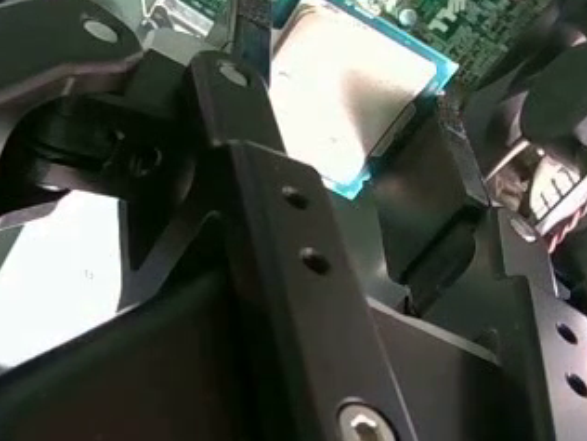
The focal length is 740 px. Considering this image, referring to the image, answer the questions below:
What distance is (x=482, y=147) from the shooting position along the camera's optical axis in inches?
10.66

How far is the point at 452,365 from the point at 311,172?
3.1 centimetres

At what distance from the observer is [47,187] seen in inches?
4.17

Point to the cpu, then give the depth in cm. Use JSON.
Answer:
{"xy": [352, 103], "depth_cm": 15.2}

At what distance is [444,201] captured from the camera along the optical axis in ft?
0.449

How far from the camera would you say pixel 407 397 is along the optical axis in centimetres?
8.5

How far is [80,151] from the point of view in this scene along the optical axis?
0.357 ft

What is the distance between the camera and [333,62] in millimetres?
147

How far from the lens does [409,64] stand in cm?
14.8

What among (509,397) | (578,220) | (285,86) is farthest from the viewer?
(578,220)

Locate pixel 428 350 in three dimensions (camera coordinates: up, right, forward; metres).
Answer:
(-0.016, 0.017, 0.094)

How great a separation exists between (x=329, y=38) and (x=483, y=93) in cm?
14.9

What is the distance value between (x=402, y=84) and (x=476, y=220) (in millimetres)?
35

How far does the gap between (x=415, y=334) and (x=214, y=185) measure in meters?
0.032

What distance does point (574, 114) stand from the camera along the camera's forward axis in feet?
0.726

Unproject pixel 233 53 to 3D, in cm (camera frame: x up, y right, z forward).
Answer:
(2.9, -1.1, 12.9)

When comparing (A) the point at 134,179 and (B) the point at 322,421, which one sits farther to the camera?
(A) the point at 134,179

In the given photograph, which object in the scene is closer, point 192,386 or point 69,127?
point 192,386
